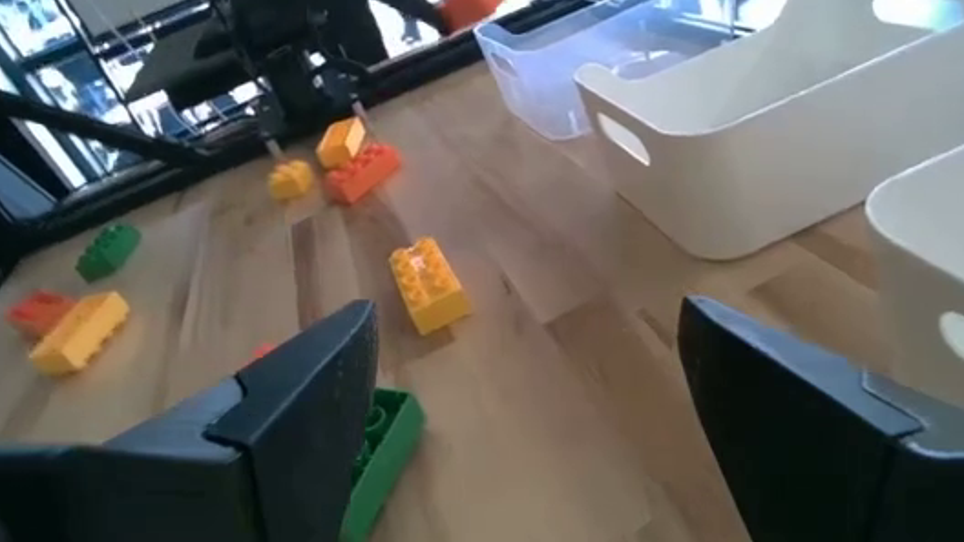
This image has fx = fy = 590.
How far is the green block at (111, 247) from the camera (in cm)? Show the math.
True size ≈ 6.5 cm
Edge pixels: (85, 280), (129, 227)
Apparent size = √((129 - 85)² + (280 - 227)²) = 69 px
Distance = focal length × true size / apparent size = 590 × 6.5 / 69 = 55.6 cm
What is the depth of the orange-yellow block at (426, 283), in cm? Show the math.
True size ≈ 3.1 cm
Edge pixels: (402, 296), (451, 272)
Apparent size = √((451 - 402)² + (296 - 272)²) = 55 px
Distance = focal length × true size / apparent size = 590 × 3.1 / 55 = 33.3 cm
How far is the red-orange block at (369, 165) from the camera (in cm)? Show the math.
True size ≈ 7.0 cm
Edge pixels: (331, 195), (393, 148)
Apparent size = √((393 - 331)² + (195 - 148)²) = 78 px
Distance = focal length × true size / apparent size = 590 × 7.0 / 78 = 52.9 cm
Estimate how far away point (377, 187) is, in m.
0.531
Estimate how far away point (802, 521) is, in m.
0.072
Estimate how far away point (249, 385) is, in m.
0.072
